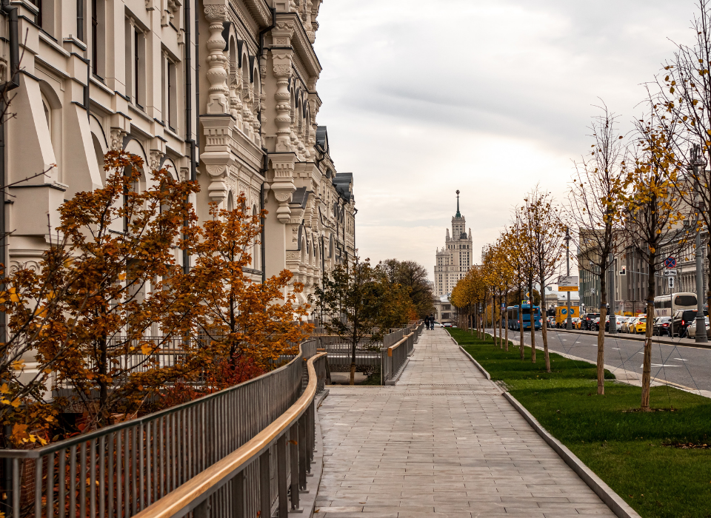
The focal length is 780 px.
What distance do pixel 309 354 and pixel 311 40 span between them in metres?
29.5

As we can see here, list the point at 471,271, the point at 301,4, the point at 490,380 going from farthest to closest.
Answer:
the point at 471,271, the point at 301,4, the point at 490,380

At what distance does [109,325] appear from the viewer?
342 inches

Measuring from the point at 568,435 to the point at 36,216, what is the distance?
366 inches

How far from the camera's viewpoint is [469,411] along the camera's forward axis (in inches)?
661

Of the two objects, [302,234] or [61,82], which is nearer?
[61,82]

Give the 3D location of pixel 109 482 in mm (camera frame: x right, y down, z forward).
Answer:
(-1190, 1079, 3768)

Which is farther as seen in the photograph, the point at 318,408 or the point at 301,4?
the point at 301,4

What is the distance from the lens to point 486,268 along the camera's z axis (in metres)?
44.0

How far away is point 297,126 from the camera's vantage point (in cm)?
3916

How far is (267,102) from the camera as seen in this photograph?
34.2m

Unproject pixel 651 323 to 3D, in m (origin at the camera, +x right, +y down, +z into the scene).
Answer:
(5.81, 1.26, 15.31)

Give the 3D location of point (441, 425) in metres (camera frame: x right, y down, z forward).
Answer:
(1.64, 3.15, 14.78)

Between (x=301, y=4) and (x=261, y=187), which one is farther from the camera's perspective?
(x=301, y=4)

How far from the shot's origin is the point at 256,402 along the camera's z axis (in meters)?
6.95

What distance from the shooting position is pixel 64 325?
841cm

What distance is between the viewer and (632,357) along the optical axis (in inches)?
1321

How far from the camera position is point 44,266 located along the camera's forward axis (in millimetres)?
9156

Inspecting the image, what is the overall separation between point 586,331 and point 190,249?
72266 millimetres

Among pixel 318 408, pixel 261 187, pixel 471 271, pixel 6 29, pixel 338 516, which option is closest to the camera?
pixel 338 516

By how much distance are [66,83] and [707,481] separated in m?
12.5

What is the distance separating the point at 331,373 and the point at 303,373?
1644 cm

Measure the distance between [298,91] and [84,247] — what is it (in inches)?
1242
